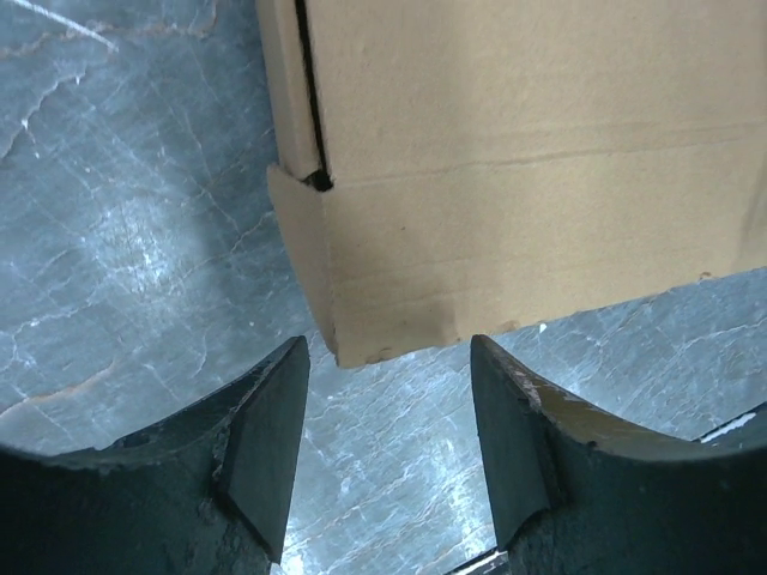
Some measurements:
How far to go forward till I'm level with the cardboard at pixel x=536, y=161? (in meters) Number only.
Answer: 0.040
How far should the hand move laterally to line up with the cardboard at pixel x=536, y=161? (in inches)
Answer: right by 1.9
